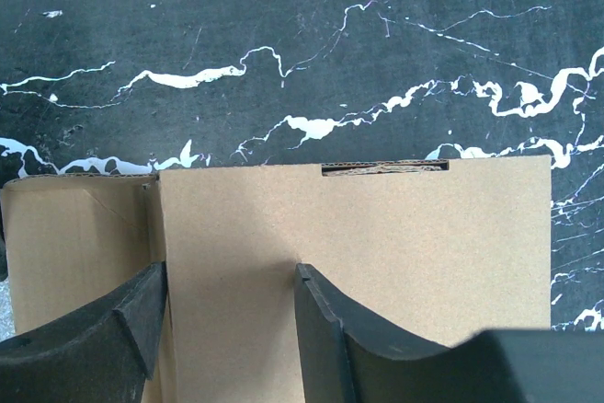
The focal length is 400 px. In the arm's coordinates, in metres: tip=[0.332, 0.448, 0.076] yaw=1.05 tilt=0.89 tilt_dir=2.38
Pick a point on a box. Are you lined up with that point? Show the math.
Box: at (423, 234)
Spot straight below the gripper: (228, 272)
Error right in the image ≈ 0.078 m
Error up in the image ≈ 0.013 m
Image right, in the arm's axes = (cos(yaw), sin(yaw)) = (cos(1.05), sin(1.05)) = (0.498, 0.867)
Image up, in the arm's axes = (-sin(yaw), cos(yaw)) = (-0.867, 0.498)
Move = error right × image right + error up × image up = 0.078 × (0.498, 0.867) + 0.013 × (-0.867, 0.498) = (0.028, 0.074) m
New position = tip + move = (0.332, 0.448) + (0.028, 0.074) = (0.360, 0.522) m
Length of the move = √(0.028² + 0.074²) = 0.079 m
Lined up (within 0.02 m)? 0.079 ≥ 0.02, so no
